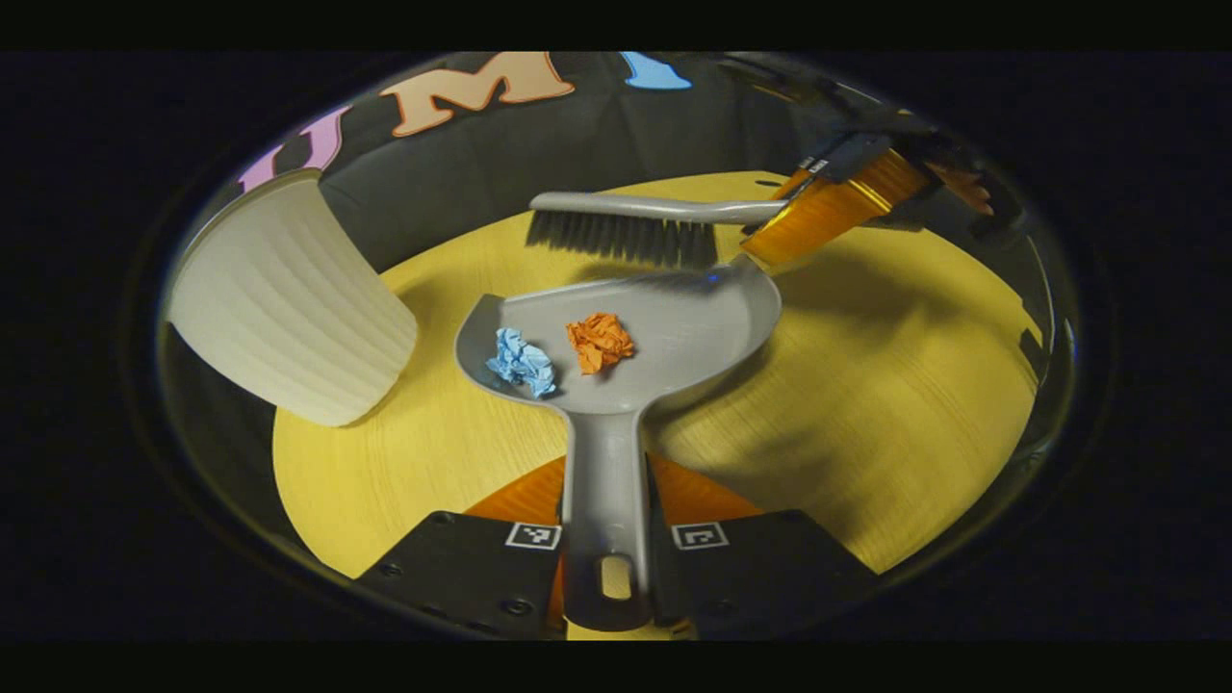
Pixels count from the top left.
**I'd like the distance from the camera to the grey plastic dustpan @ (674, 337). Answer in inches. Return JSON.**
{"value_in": 8.2}

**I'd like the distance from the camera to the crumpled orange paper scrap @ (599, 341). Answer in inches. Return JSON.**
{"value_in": 7.9}

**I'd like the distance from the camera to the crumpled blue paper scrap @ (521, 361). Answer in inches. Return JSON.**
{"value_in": 7.9}

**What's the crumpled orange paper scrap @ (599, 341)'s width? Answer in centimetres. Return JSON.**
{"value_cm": 3.7}

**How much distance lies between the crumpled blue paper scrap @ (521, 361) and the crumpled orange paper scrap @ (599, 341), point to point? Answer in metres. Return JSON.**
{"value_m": 0.055}

